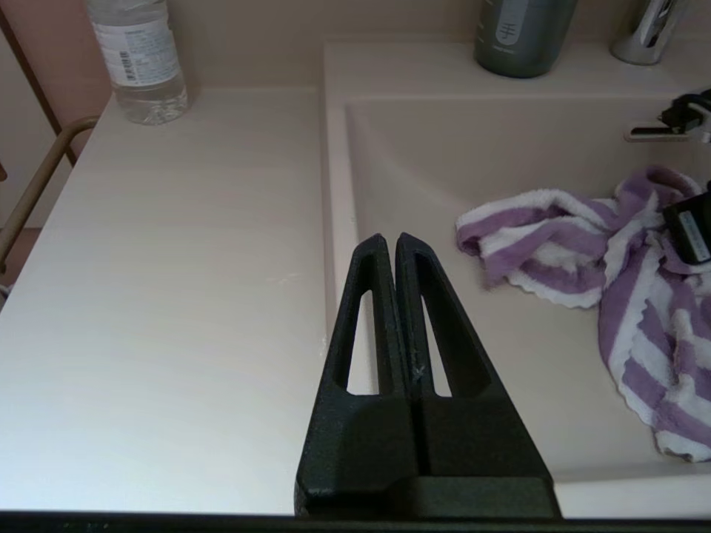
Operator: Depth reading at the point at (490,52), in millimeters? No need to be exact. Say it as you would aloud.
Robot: Four hundred twenty-eight millimetres
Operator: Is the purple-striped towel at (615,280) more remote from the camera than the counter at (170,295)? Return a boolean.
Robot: True
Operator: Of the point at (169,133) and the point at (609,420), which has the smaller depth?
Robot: The point at (609,420)
